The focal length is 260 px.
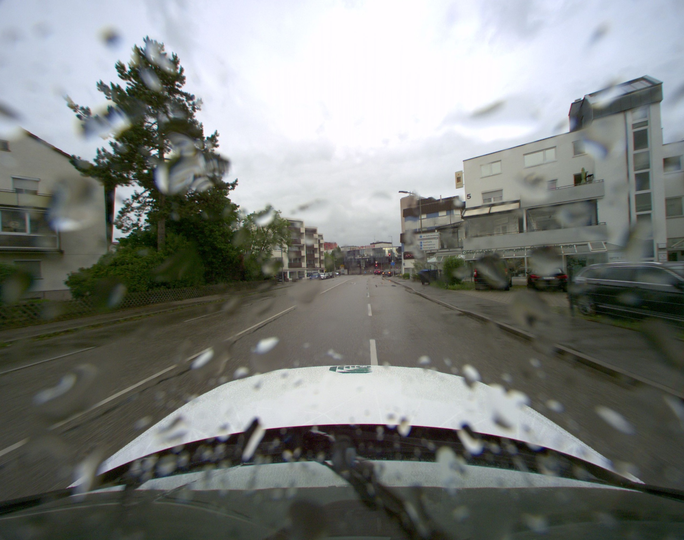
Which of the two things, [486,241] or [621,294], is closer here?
[621,294]

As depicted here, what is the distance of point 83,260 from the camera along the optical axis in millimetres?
18442

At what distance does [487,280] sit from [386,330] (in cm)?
1186

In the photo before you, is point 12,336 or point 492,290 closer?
point 12,336

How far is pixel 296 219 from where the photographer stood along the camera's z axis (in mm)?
60749

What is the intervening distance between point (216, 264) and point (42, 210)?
1047 centimetres

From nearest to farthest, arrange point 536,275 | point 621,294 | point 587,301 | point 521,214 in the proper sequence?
1. point 621,294
2. point 587,301
3. point 536,275
4. point 521,214

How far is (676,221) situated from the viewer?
63.2 ft

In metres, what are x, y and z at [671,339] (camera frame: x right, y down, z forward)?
(5.57, 1.20, 4.39)

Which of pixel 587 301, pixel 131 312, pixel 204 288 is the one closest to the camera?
pixel 587 301

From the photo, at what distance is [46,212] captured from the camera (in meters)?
16.5

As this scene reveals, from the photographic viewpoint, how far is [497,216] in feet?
88.4

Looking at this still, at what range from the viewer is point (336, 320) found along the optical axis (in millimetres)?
7905

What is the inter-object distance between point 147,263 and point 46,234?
8897mm

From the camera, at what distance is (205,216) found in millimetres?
19667

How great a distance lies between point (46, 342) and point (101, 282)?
5.85 m

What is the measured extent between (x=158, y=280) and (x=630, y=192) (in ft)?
110

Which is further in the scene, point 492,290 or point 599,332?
point 492,290

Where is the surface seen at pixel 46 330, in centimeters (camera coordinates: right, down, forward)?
(-948, 194, 809)

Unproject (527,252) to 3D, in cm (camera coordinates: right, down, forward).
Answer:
(1597, -143, 2260)

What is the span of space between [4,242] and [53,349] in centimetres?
1214

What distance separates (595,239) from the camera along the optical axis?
2057 centimetres

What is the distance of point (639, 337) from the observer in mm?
4610
